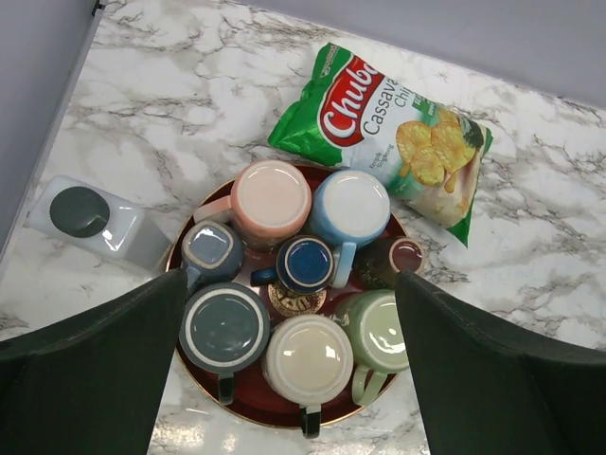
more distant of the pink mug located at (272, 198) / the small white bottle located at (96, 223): The pink mug
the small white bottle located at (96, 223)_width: 4.5 centimeters
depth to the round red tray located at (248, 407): 40.8 centimeters
